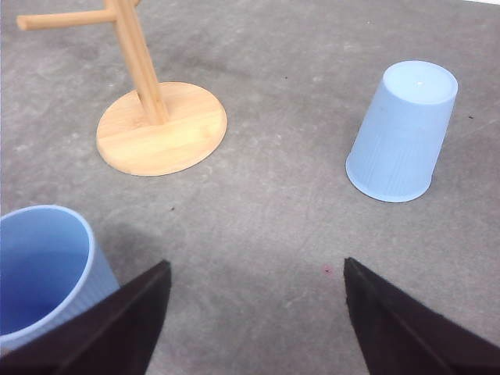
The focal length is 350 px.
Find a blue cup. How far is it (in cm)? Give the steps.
Position in the image: (391, 160)
Opposite edges: (379, 199), (425, 61)
Size in the image = √((425 − 379)² + (199 − 61)²) = 145 px
Actual size ≈ 12.7 cm
Depth = focal length × actual size ÷ size in the image = 350 × 12.7 ÷ 145 = 30.7 cm
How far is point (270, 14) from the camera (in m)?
0.584
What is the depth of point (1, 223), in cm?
21.6
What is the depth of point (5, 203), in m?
0.367
